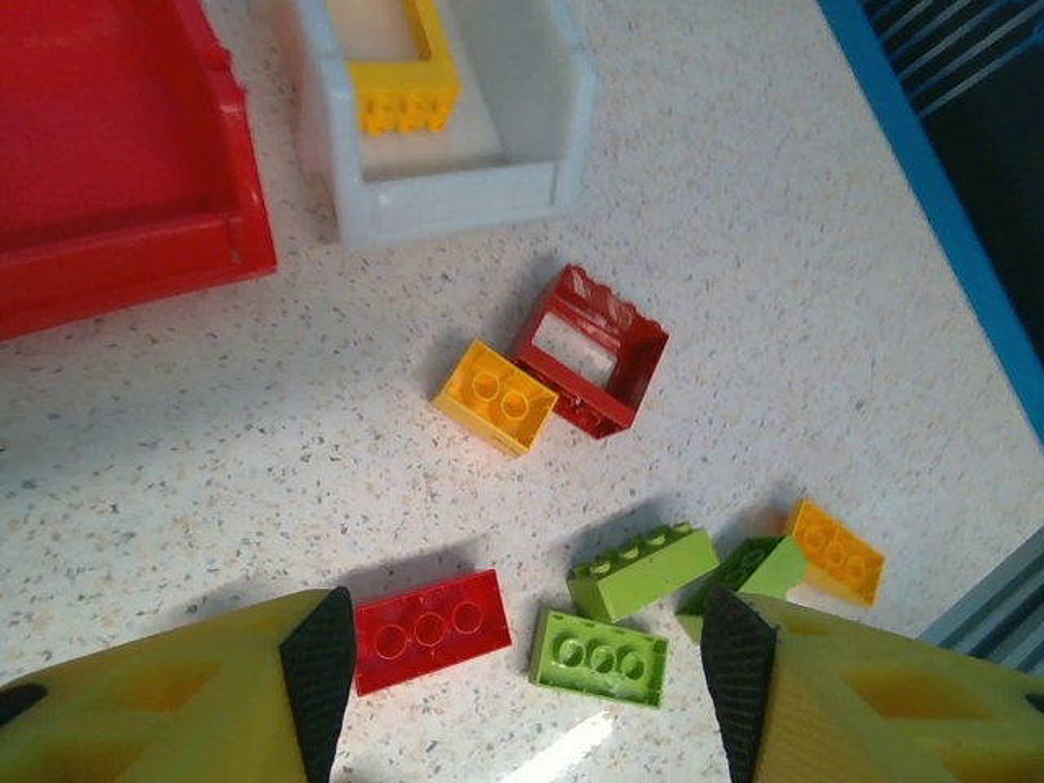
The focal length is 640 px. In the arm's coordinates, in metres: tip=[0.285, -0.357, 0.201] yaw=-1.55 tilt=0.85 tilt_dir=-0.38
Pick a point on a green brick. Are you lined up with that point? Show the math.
Green brick: at (581, 656)
Going straight down, the gripper lands at: (345, 594)
Offset right in the image ~ 0.103 m
Offset up in the image ~ -0.026 m
Image right, in the arm's axes = (cos(yaw), sin(yaw)) = (cos(-1.55), sin(-1.55)) = (0.021, -1.000)
Image up, in the arm's axes = (-sin(yaw), cos(yaw)) = (1.000, 0.021)
Move = offset right * image right + offset up * image up = 0.103 * (0.021, -1.000) + (-0.026) * (1.000, 0.021) = (-0.024, -0.104) m
Target = tip + move = (0.285, -0.357) + (-0.024, -0.104) = (0.261, -0.461) m
Distance to move = sqrt((-0.024)**2 + (-0.104)**2) = 0.107 m
Lined up (within 0.02 m)? 0.107 >= 0.02, so no
